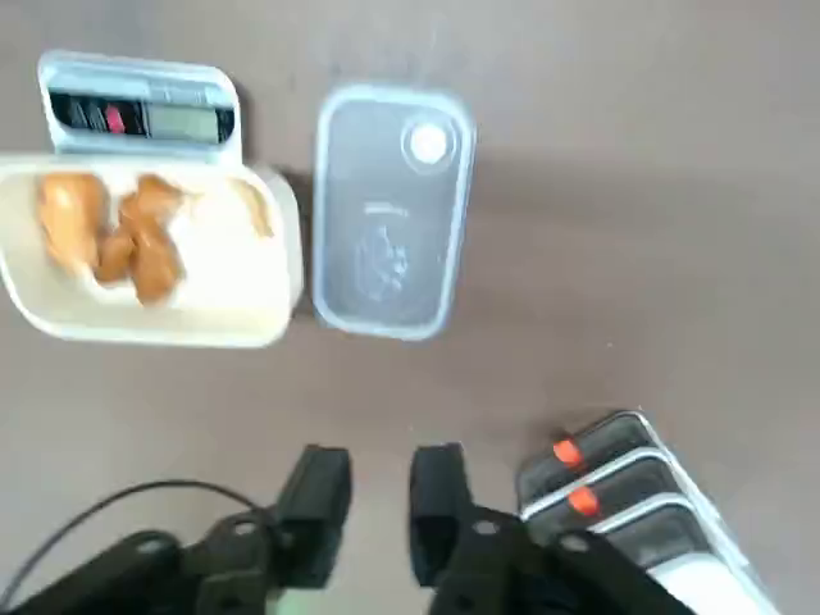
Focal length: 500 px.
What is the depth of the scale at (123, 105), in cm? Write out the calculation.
Actual span ≈ 14.6 cm
Edge pixels: (44, 101), (239, 112)
Apparent span = √((239 − 44)² + (112 − 101)²) = 195 px
Depth = focal length × actual span / apparent span = 500 × 14.6 / 195 = 37.4 cm
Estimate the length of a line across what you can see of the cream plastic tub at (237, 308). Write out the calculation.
Actual span ≈ 12.3 cm
Edge pixels: (148, 343), (153, 159)
Apparent span = √((153 − 148)² + (343 − 159)²) = 184 px
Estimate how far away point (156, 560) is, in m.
0.089
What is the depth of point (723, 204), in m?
0.353
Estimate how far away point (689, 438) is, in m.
0.434
